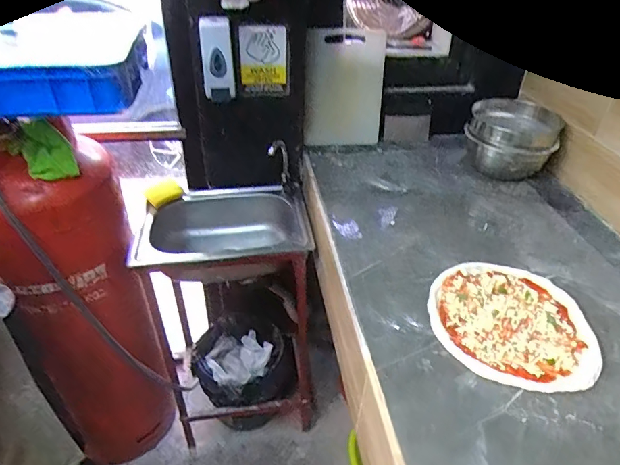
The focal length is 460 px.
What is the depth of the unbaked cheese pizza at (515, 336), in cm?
87.6
